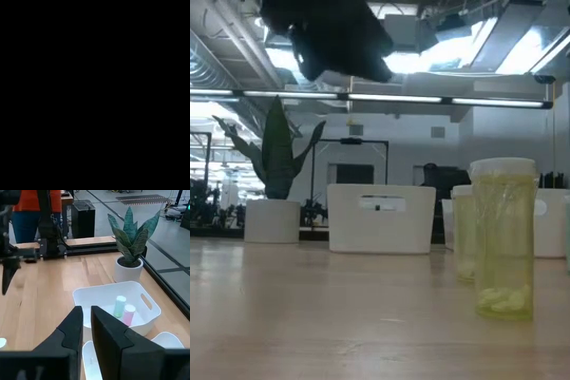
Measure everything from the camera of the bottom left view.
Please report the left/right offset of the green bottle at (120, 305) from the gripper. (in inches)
Right: 5 inches.

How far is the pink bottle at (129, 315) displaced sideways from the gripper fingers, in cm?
Right: 13 centimetres.

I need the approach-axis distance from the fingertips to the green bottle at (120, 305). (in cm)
31 centimetres.

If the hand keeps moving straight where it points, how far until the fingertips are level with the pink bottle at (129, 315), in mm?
281 millimetres.

